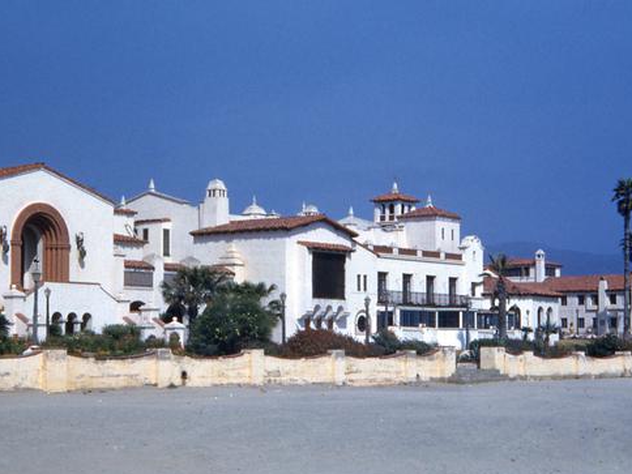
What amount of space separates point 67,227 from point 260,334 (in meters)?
11.2

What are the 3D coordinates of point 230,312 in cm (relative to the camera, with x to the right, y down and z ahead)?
(-350, 310, 4498)

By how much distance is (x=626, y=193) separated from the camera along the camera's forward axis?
257 feet

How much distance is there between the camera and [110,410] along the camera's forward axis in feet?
71.9

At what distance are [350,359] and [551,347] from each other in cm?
2661

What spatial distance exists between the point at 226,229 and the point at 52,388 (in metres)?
34.1

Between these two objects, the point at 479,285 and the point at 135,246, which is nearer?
the point at 135,246

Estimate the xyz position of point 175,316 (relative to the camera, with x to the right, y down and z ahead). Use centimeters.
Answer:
(-704, 400, 5519)

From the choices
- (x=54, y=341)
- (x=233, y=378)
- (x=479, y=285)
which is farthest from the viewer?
(x=479, y=285)

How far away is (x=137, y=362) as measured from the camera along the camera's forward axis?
96.7 ft

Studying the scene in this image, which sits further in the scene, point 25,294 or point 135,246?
point 135,246

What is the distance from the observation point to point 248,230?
59880mm

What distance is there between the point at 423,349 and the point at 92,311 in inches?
653

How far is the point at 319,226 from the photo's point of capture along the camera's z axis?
60.5 meters

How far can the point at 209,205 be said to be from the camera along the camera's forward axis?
213 ft

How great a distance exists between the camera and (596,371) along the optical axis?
4494cm

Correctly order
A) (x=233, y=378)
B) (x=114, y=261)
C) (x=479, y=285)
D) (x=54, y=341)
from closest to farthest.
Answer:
1. (x=233, y=378)
2. (x=54, y=341)
3. (x=114, y=261)
4. (x=479, y=285)

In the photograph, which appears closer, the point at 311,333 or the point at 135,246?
the point at 311,333

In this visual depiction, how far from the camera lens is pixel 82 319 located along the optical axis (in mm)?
49218

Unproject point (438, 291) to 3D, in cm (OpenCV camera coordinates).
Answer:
(789, 355, 7088)

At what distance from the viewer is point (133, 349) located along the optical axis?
38.4m

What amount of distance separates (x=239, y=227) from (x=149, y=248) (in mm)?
6866

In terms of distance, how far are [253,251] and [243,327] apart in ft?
49.9
